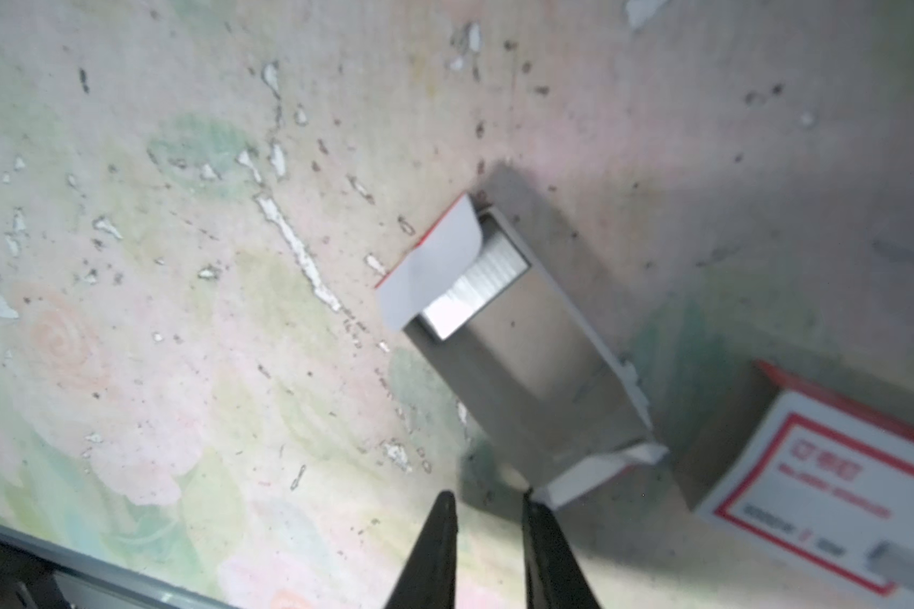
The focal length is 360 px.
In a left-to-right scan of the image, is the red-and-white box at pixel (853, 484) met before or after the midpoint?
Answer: after
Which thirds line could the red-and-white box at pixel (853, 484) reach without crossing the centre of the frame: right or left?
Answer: right
